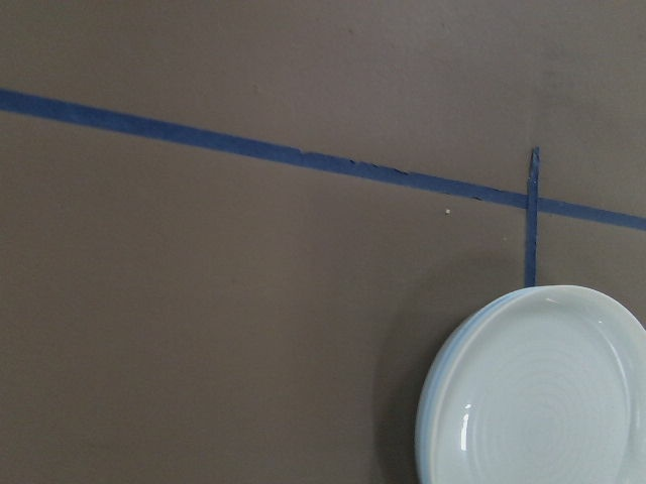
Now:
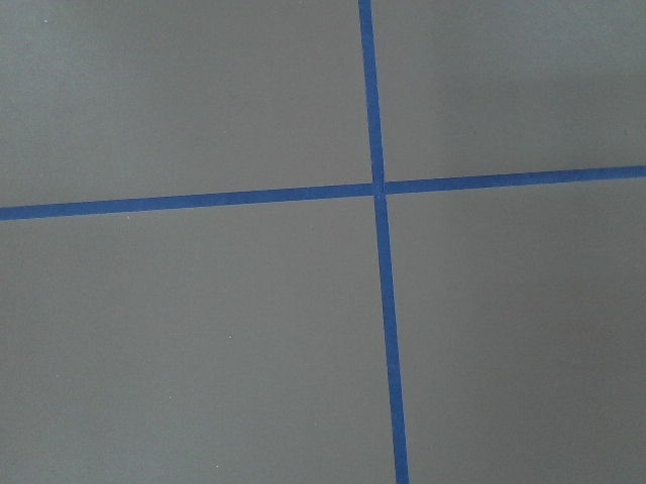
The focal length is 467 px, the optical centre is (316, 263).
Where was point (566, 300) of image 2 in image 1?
[116, 327]
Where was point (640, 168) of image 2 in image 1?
[281, 148]
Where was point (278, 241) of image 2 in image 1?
out of view
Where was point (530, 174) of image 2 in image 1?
[96, 114]
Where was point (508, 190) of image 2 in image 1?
[50, 129]
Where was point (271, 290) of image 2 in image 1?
out of view
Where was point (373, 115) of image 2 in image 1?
out of view
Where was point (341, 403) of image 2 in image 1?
out of view
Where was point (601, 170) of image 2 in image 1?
[218, 136]
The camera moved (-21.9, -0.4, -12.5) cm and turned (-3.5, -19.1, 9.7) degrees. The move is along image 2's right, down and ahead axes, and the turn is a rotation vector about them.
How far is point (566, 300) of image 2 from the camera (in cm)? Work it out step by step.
In image 1: (116, 327)
Lens distortion: too large to triangulate
Depth by eye ≈ 37.2 cm
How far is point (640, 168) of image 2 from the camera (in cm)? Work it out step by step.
In image 1: (281, 148)
Lens distortion: too large to triangulate
Depth by eye ≈ 37.5 cm
